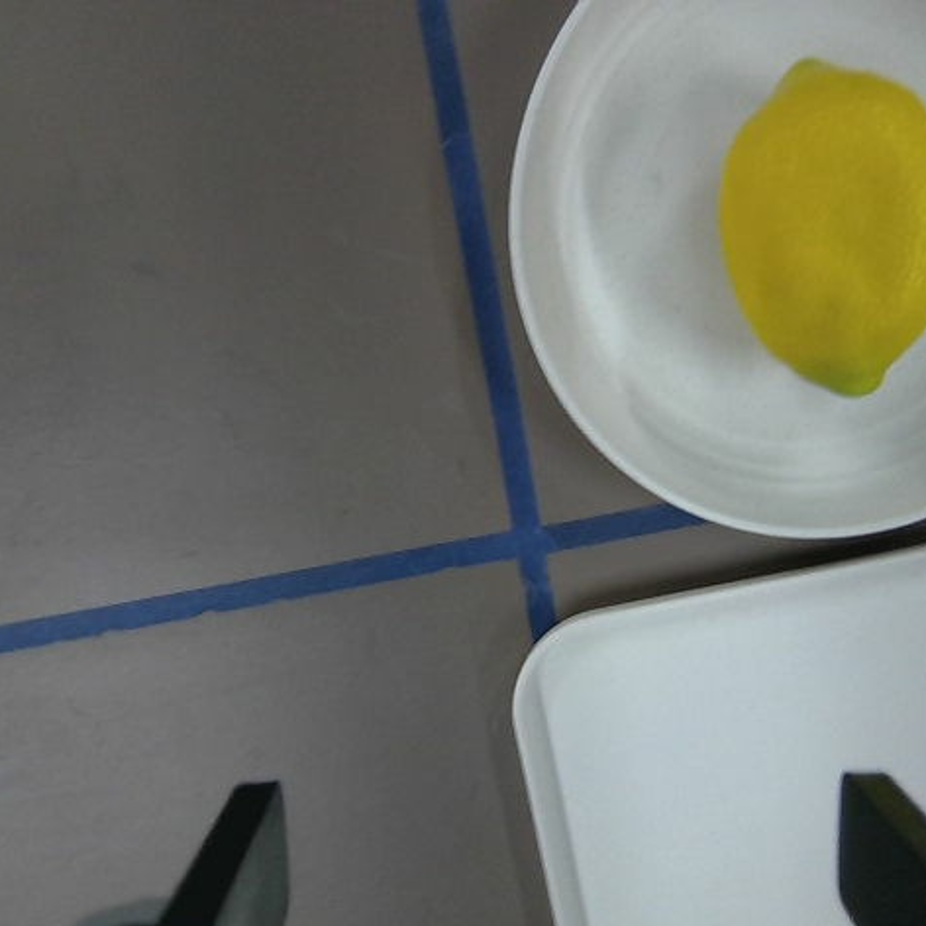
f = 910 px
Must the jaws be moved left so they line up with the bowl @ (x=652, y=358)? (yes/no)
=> no
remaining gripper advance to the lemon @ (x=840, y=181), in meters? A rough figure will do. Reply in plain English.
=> Along where the gripper points, the separation between its tips and the lemon @ (x=840, y=181) is 0.09 meters.
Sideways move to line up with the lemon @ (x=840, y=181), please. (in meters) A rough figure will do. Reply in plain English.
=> Laterally, the lemon @ (x=840, y=181) lies away from the gripper tips by 0.08 meters right.
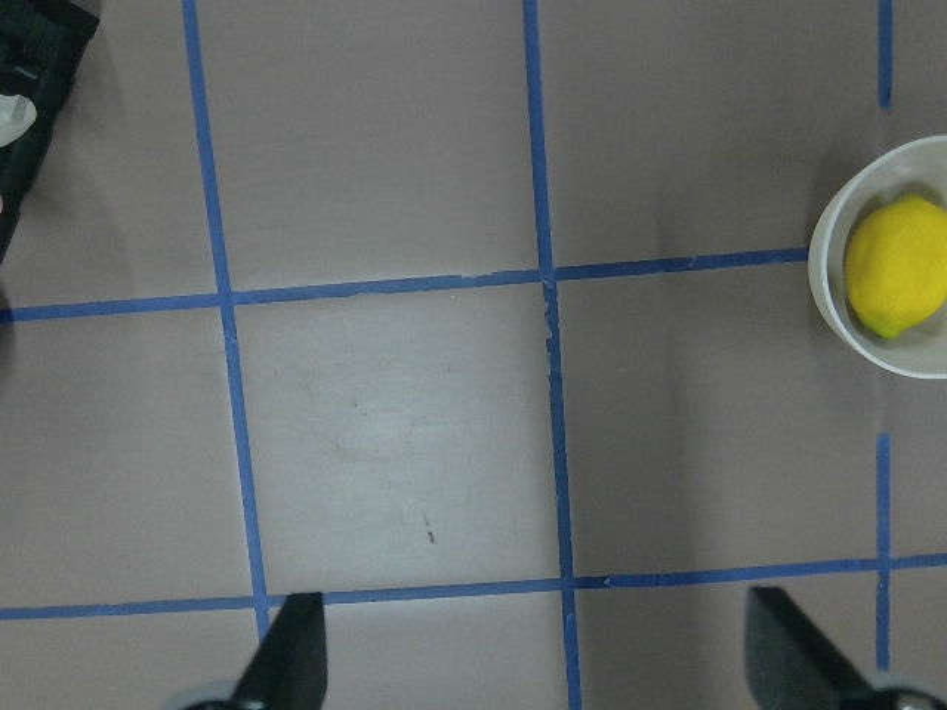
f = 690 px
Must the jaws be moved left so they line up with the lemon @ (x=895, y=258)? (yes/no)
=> no
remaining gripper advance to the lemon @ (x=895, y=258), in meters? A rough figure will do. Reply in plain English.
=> Along where the gripper points, the separation between its tips and the lemon @ (x=895, y=258) is 0.29 meters.
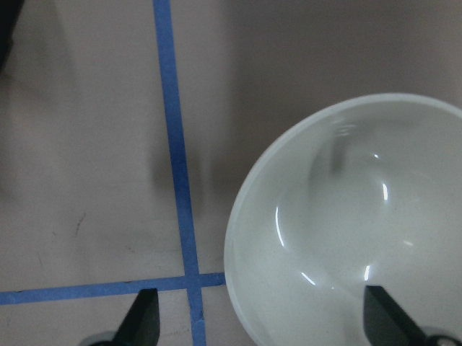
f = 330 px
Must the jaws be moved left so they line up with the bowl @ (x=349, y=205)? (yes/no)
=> no
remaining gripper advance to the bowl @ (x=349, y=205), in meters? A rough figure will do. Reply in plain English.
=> Along where the gripper points, the separation between its tips and the bowl @ (x=349, y=205) is 0.07 meters.
